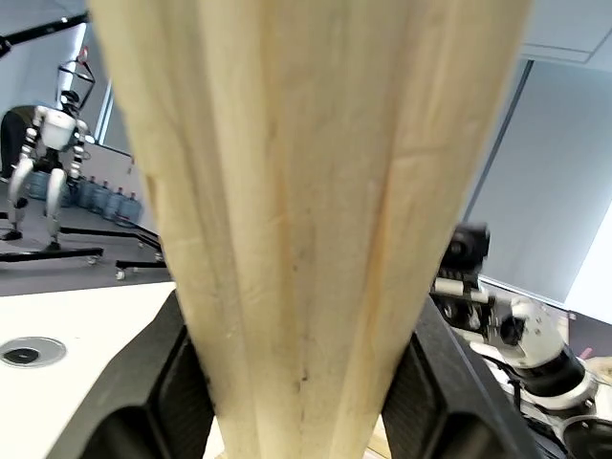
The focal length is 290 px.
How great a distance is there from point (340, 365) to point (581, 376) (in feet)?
1.371

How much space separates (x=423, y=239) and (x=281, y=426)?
5.6 centimetres

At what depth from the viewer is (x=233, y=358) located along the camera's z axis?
0.060 meters

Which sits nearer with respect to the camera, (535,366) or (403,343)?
(403,343)

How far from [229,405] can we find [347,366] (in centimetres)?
3.0

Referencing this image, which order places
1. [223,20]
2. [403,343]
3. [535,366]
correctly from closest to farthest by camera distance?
[223,20] → [403,343] → [535,366]

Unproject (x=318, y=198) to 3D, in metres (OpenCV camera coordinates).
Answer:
(0.002, -0.008, 0.044)

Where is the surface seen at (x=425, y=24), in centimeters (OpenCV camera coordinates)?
(1.4, -2.7, 3.4)

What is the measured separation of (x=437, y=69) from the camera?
36 millimetres

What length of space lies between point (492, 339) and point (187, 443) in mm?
320

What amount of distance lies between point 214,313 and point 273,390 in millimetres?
24

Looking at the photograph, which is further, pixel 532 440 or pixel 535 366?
pixel 535 366

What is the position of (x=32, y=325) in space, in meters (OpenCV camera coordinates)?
(-0.332, 0.090, 0.350)

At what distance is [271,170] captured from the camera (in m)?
0.041

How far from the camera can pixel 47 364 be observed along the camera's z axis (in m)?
0.302

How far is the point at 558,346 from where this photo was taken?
316mm

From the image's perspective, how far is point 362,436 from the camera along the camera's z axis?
0.249 ft

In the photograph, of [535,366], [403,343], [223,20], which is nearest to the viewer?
[223,20]

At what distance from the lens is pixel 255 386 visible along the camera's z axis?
0.211ft

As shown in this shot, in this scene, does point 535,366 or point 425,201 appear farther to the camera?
point 535,366

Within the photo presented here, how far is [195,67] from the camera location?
0.036 m

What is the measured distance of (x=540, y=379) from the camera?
0.323 meters

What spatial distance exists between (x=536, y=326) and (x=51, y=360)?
1.692 ft
